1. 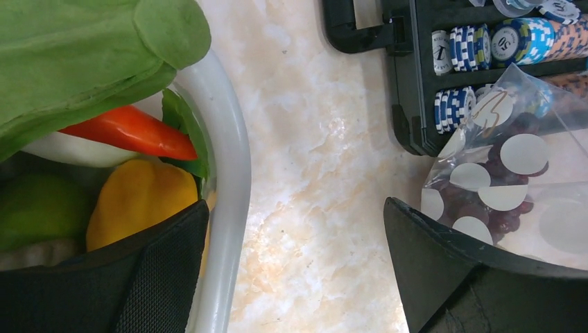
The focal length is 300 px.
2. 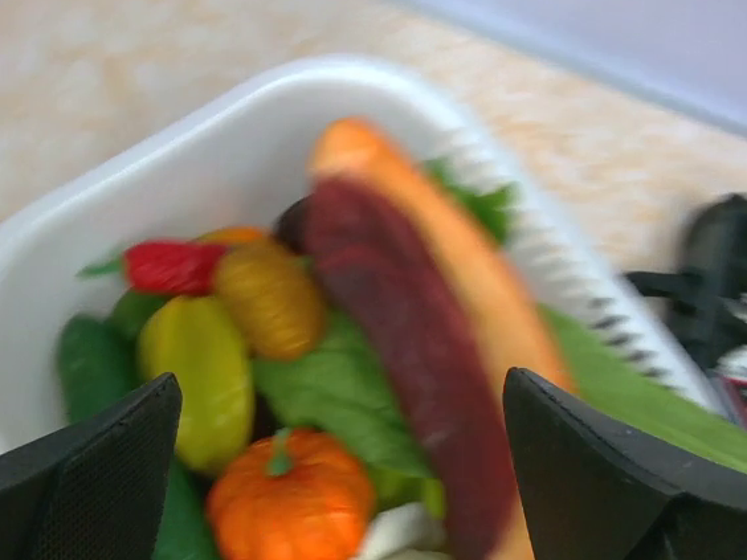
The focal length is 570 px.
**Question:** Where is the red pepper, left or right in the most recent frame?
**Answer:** left

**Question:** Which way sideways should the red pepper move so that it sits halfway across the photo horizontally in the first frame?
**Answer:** right

